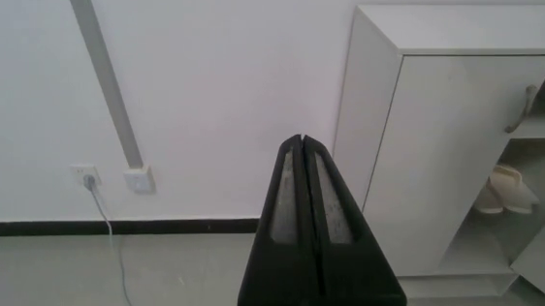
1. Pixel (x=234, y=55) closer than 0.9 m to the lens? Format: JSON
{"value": true}
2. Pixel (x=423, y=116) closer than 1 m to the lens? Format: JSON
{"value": true}
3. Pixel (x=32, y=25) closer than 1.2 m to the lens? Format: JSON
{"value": true}
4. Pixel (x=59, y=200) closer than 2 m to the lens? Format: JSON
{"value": true}
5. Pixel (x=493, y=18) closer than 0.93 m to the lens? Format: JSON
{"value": true}
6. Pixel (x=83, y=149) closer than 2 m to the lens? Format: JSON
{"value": true}
